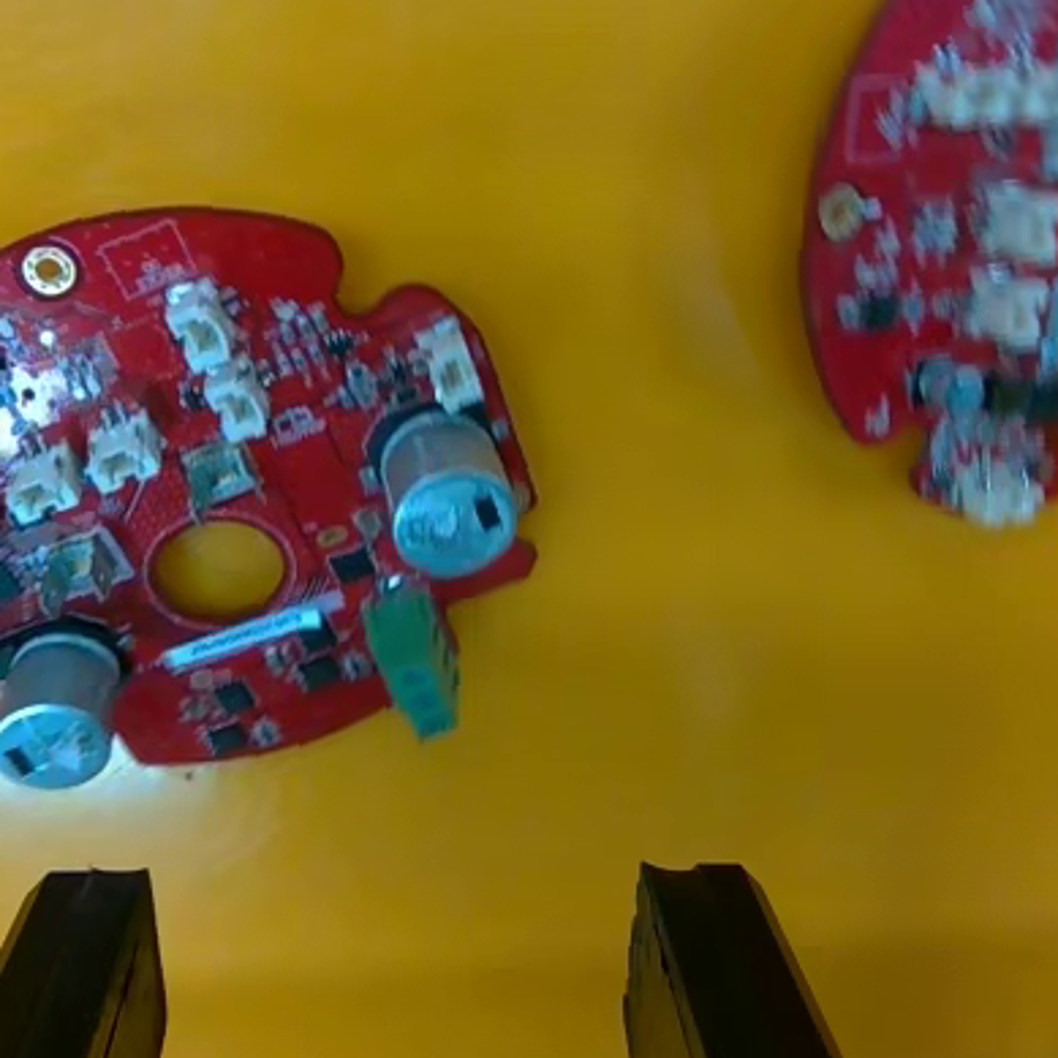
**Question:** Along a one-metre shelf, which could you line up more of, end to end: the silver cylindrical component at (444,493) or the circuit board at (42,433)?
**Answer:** the silver cylindrical component

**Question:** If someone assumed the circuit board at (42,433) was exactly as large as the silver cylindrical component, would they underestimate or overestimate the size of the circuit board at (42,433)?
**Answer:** underestimate

